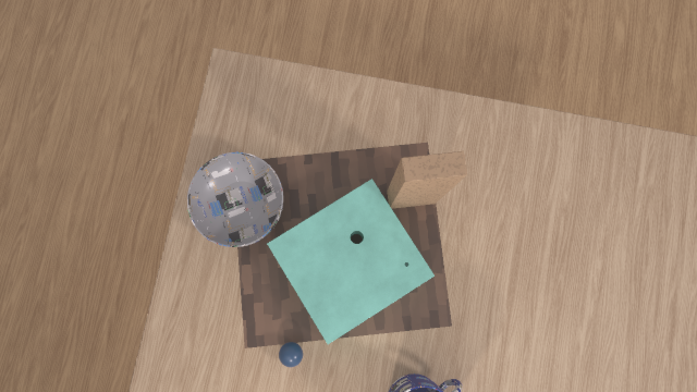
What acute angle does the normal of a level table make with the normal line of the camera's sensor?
9 deg
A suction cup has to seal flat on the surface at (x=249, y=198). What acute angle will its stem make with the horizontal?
90 deg
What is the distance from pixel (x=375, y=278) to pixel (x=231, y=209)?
279 mm
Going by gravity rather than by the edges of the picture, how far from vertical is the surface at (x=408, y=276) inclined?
90 deg
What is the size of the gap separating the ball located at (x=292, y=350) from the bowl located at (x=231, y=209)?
172 mm
